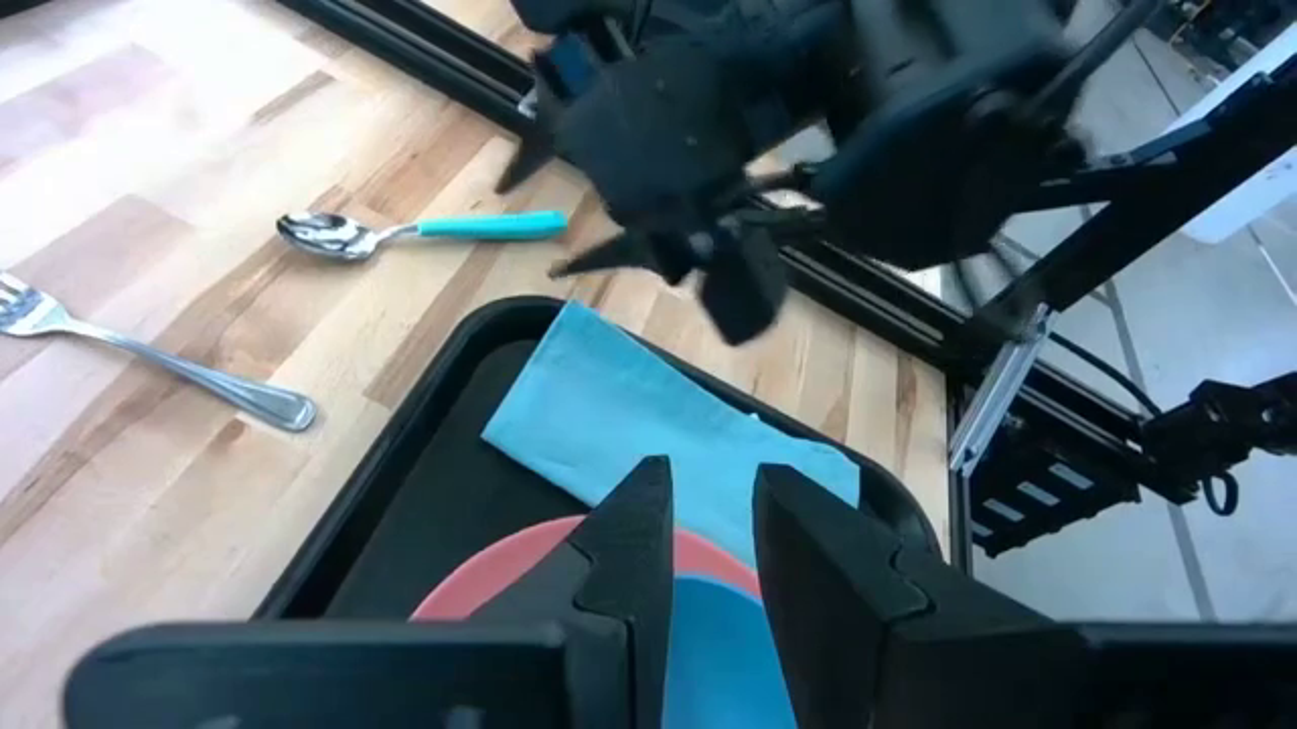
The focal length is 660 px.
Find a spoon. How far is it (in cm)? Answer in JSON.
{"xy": [327, 233], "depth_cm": 39.4}
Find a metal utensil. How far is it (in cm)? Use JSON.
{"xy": [33, 314], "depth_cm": 31.7}
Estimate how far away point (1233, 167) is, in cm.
41.6
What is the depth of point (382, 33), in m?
0.522
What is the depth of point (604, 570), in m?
0.068
